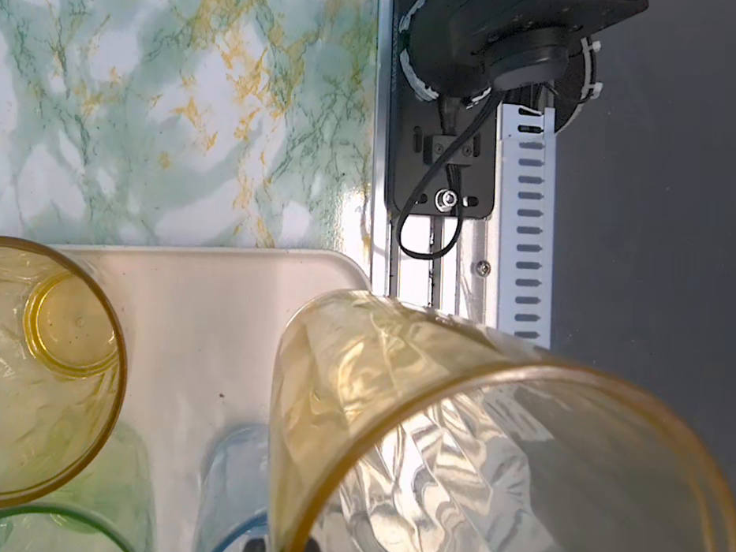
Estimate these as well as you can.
**Range to point column 573, row 113 (metres)? Return JSON.**
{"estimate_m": 0.386}

**Which has the larger distance to the camera, point column 722, row 320 or point column 165, row 432? Return JSON.**
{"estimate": "point column 722, row 320"}

**Compute the norm of the vector from point column 573, row 113 to point column 165, row 432. Give it in metres. Return JSON.**
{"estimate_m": 0.329}

